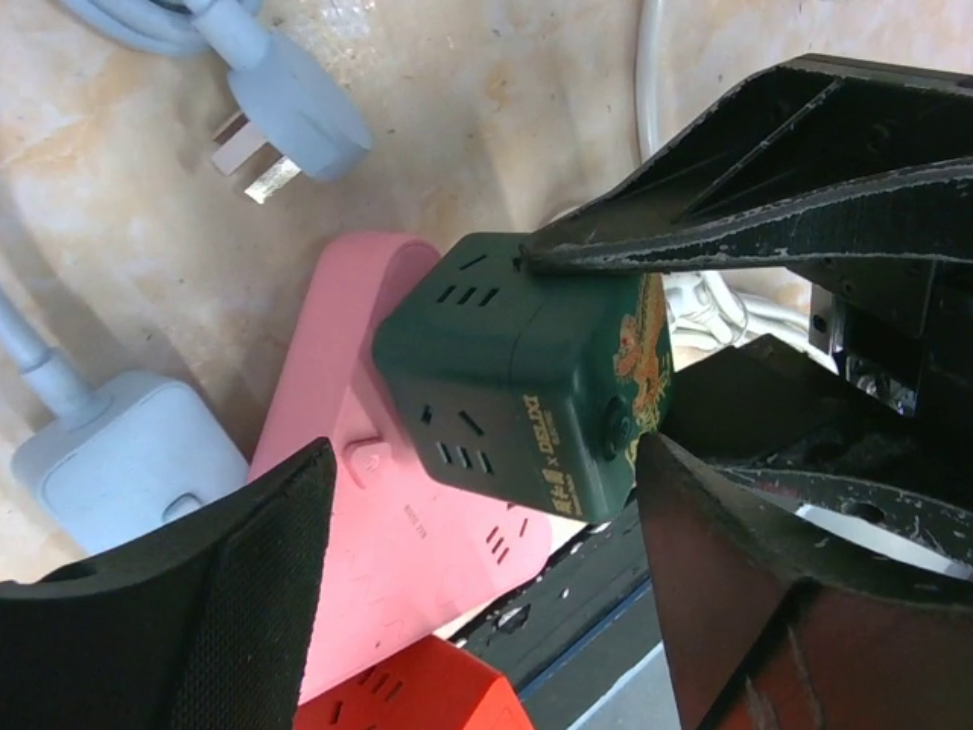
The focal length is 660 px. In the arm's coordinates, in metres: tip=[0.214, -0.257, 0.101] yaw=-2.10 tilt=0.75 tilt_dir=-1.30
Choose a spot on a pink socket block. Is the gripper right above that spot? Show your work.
Pink socket block: at (437, 546)
Going straight down, the gripper lands at: (463, 431)
Error right in the image ≈ 0.009 m, after correcting for the viewing angle (in raw pixels, the point is left of the landing spot)
Error up in the image ≈ -0.056 m
Image right, in the arm's axes = (cos(yaw), sin(yaw)) = (cos(-2.10), sin(-2.10)) = (-0.505, -0.863)
Image up, in the arm's axes = (-sin(yaw), cos(yaw)) = (0.863, -0.505)
Move = error right * image right + error up * image up = 0.009 * (-0.505, -0.863) + (-0.056) * (0.863, -0.505) = (-0.053, 0.021) m
Goal = tip + move = (0.214, -0.257) + (-0.053, 0.021) = (0.161, -0.236) m
Distance to move = sqrt((-0.053)^2 + 0.021^2) = 0.057 m
Lined up (within 0.02 m)? 0.057 >= 0.02, so no
